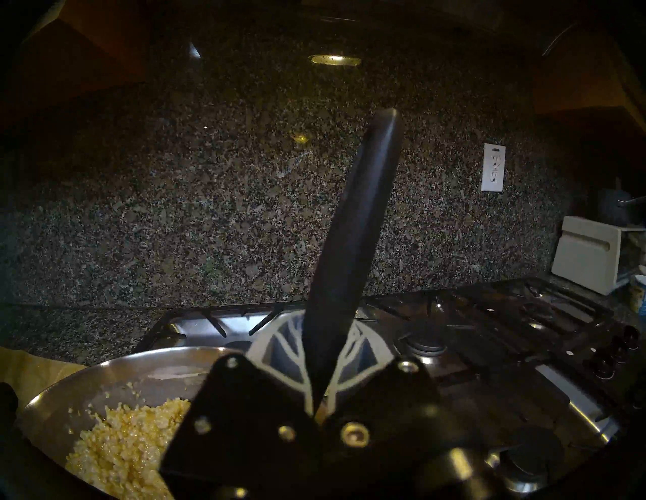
the black-handled spoon @ (354, 244) camera depth (mm)	89
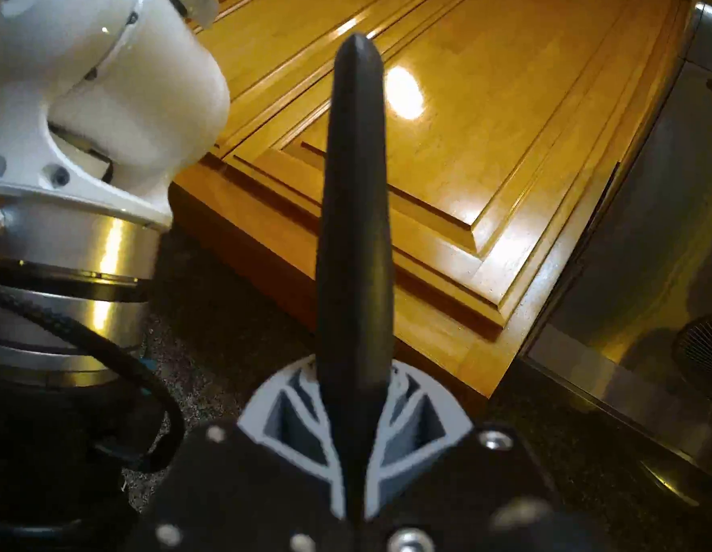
the wooden cabinet doors @ (430, 166) camera depth (mm)	458
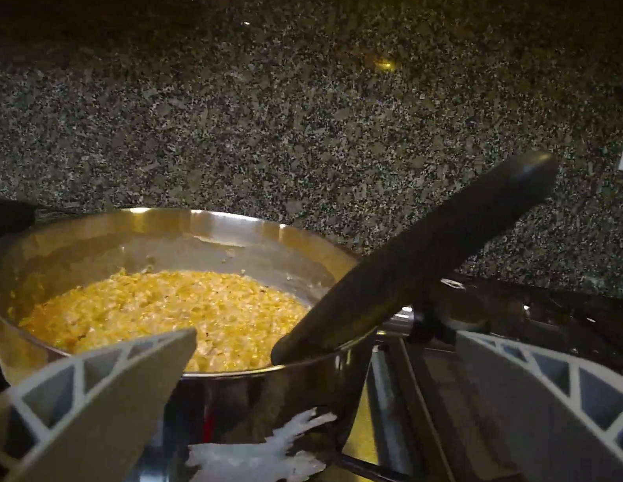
the black utensil handle @ (419, 250) camera depth (mm)	91
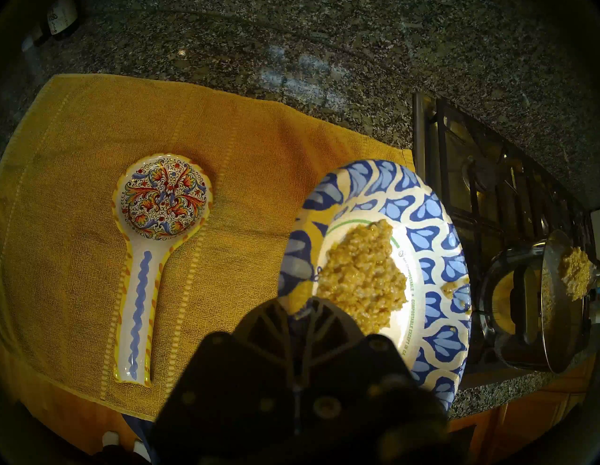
the spot at pixel (208, 151) camera depth (mm)	283
